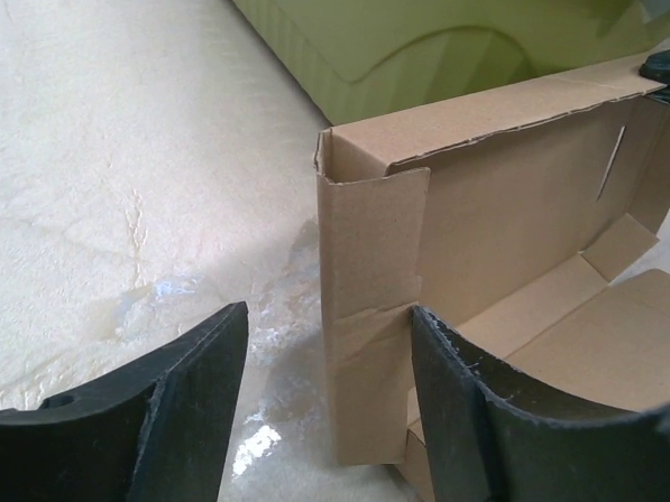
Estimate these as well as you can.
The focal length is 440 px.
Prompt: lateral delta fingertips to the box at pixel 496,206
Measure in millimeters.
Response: Right 73 mm.

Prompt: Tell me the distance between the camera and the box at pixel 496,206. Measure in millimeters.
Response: 196 mm.

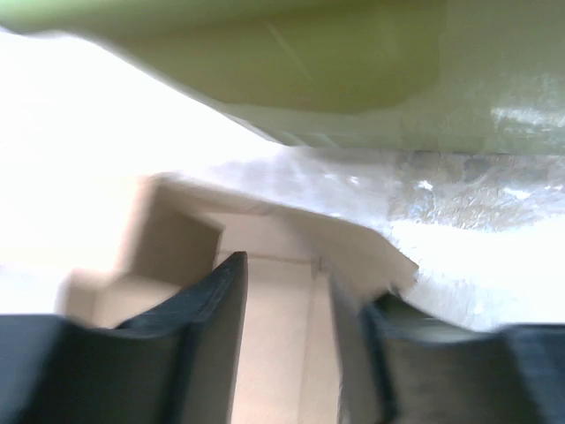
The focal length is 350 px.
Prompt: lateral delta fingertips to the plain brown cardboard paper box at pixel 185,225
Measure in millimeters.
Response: Left 33 mm.

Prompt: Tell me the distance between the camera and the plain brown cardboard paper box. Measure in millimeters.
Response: 115 mm.

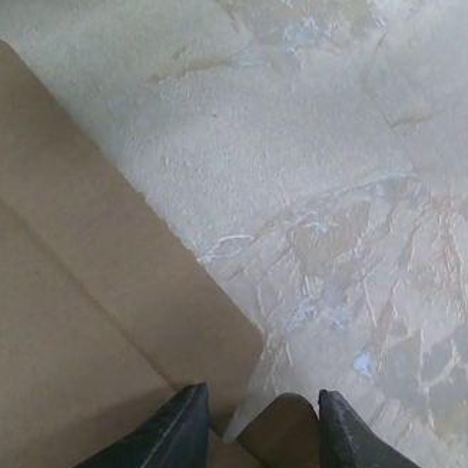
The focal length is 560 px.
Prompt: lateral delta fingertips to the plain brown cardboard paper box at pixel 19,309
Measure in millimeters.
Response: Left 59 mm.

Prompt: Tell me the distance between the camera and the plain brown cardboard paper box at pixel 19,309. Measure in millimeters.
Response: 136 mm.

